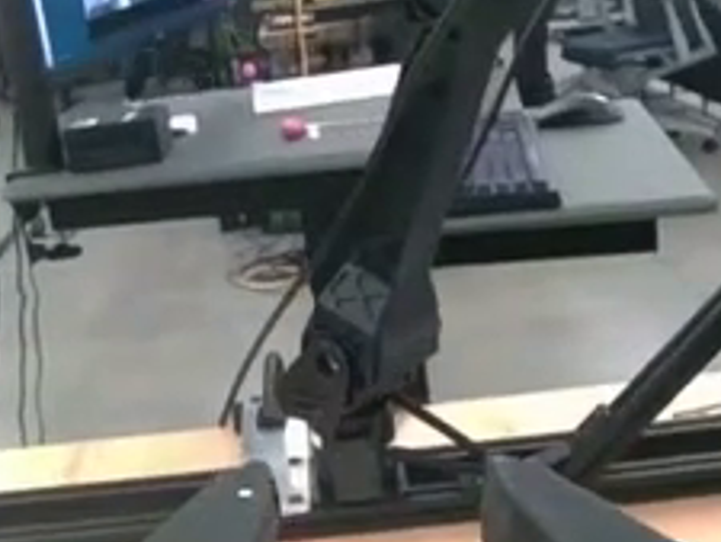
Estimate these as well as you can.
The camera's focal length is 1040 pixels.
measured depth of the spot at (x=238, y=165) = 1.1 m
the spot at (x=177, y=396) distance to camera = 2.8 m
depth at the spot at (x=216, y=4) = 1.6 m
